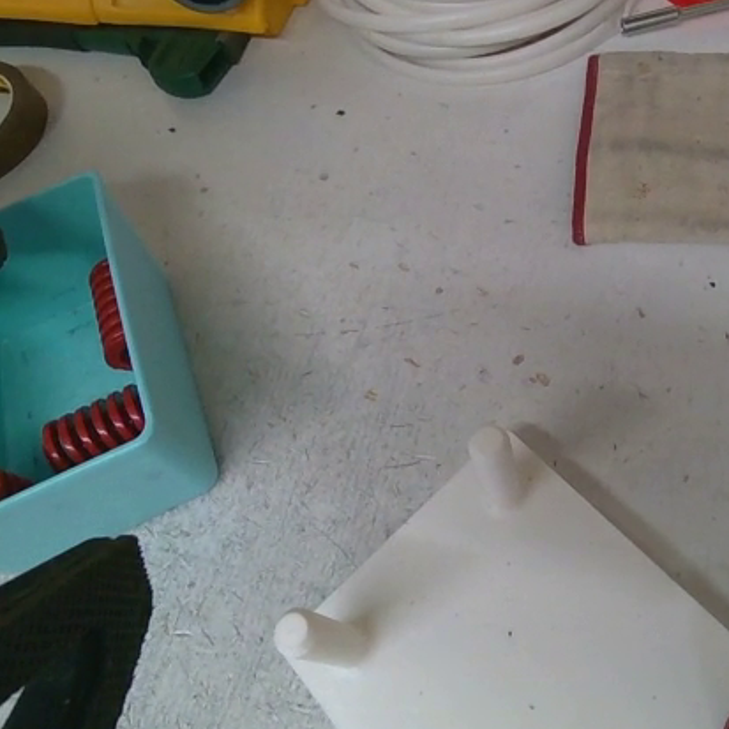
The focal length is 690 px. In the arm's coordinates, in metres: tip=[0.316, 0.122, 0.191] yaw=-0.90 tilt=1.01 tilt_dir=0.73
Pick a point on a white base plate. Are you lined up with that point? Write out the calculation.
White base plate: at (526, 632)
Where the gripper would land, going straight down: (519, 663)
Offset right in the picture ≈ 0.002 m
Offset up in the picture ≈ 0.010 m
Picture right, in the arm's axes = (cos(yaw), sin(yaw)) = (cos(-0.90), sin(-0.90)) = (0.622, -0.783)
Picture up, in the arm's axes = (-sin(yaw), cos(yaw)) = (0.783, 0.622)
Move = offset right * picture right + offset up * picture up = 0.002 * (0.622, -0.783) + 0.010 * (0.783, 0.622) = (0.009, 0.005) m
Target = tip + move = (0.316, 0.122) + (0.009, 0.005) = (0.325, 0.127) m
Length of the move = sqrt(0.009^2 + 0.005^2) = 0.010 m
Lined up (within 0.02 m)? 0.010 < 0.02, so yes
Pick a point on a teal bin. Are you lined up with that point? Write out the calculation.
Teal bin: at (9, 362)
Where the gripper would land, going straight down: (519, 663)
Offset right in the picture ≈ -0.254 m
Offset up in the picture ≈ 0.139 m
Picture right, in the arm's axes = (cos(yaw), sin(yaw)) = (cos(-0.90), sin(-0.90)) = (0.622, -0.783)
Picture up, in the arm's axes = (-sin(yaw), cos(yaw)) = (0.783, 0.622)
Move = offset right * picture right + offset up * picture up = -0.254 * (0.622, -0.783) + 0.139 * (0.783, 0.622) = (-0.049, 0.285) m
Target = tip + move = (0.316, 0.122) + (-0.049, 0.285) = (0.267, 0.407) m
Length of the move = sqrt((-0.049)^2 + 0.285^2) = 0.289 m
Lined up (within 0.02 m)? 0.289 >= 0.02, so no
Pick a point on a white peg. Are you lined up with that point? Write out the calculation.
White peg: at (308, 636)
Where the gripper would land, going straight down: (519, 663)
Offset right in the picture ≈ -0.059 m
Offset up in the picture ≈ 0.003 m
Picture right, in the arm's axes = (cos(yaw), sin(yaw)) = (cos(-0.90), sin(-0.90)) = (0.622, -0.783)
Picture up, in the arm's axes = (-sin(yaw), cos(yaw)) = (0.783, 0.622)
Move = offset right * picture right + offset up * picture up = -0.059 * (0.622, -0.783) + 0.003 * (0.783, 0.622) = (-0.034, 0.048) m
Target = tip + move = (0.316, 0.122) + (-0.034, 0.048) = (0.282, 0.170) m
Length of the move = sqrt((-0.034)^2 + 0.048^2) = 0.059 m
Lined up (within 0.02 m)? 0.059 >= 0.02, so no
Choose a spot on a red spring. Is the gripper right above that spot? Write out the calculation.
Red spring: at (106, 424)
Where the gripper would land, going straight down: (519, 663)
Offset right in the picture ≈ -0.171 m
Offset up in the picture ≈ 0.091 m
Picture right, in the arm's axes = (cos(yaw), sin(yaw)) = (cos(-0.90), sin(-0.90)) = (0.622, -0.783)
Picture up, in the arm's axes = (-sin(yaw), cos(yaw)) = (0.783, 0.622)
Move = offset right * picture right + offset up * picture up = -0.171 * (0.622, -0.783) + 0.091 * (0.783, 0.622) = (-0.035, 0.190) m
Target = tip + move = (0.316, 0.122) + (-0.035, 0.190) = (0.281, 0.312) m
Length of the move = sqrt((-0.035)^2 + 0.190^2) = 0.193 m
Lined up (within 0.02 m)? 0.193 >= 0.02, so no
